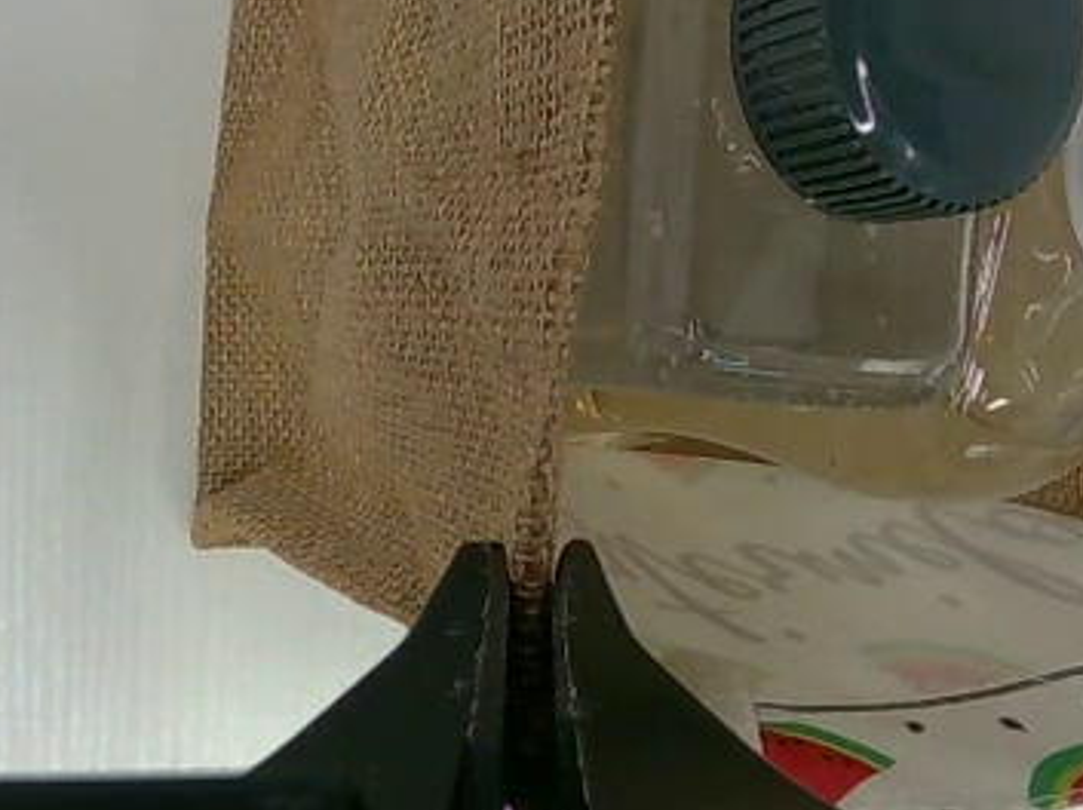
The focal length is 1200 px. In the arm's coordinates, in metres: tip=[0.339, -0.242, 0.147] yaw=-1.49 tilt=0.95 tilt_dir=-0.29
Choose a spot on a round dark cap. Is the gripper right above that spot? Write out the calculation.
Round dark cap: at (909, 32)
Going straight down, the gripper lands at: (266, 498)
Gap right in the image ≈ 0.017 m
Gap up in the image ≈ 0.056 m
Image right, in the arm's axes = (cos(yaw), sin(yaw)) = (cos(-1.49), sin(-1.49)) = (0.081, -0.997)
Image up, in the arm's axes = (-sin(yaw), cos(yaw)) = (0.997, 0.081)
Move = gap right · image right + gap up · image up = 0.017 · (0.081, -0.997) + 0.056 · (0.997, 0.081) = (0.057, -0.012) m
New position = tip + move = (0.339, -0.242) + (0.057, -0.012) = (0.396, -0.254) m
Length of the move = √(0.057² + (-0.012)²) = 0.058 m
Lined up (within 0.02 m)? 0.058 ≥ 0.02, so no
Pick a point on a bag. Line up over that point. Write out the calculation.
Bag: at (412, 158)
Going straight down, the gripper lands at: (266, 498)
Gap right in the image ≈ -0.006 m (as if seen from straight overhead; perspective puts the point's pixel right of the landing spot)
Gap up in the image ≈ 0.055 m
Image right, in the arm's axes = (cos(yaw), sin(yaw)) = (cos(-1.49), sin(-1.49)) = (0.081, -0.997)
Image up, in the arm's axes = (-sin(yaw), cos(yaw)) = (0.997, 0.081)
Move = gap right · image right + gap up · image up = -0.006 · (0.081, -0.997) + 0.055 · (0.997, 0.081) = (0.054, 0.010) m
New position = tip + move = (0.339, -0.242) + (0.054, 0.010) = (0.393, -0.232) m
Length of the move = √(0.054² + 0.010²) = 0.055 m
Lined up already (within 0.02 m)? 0.055 ≥ 0.02, so no
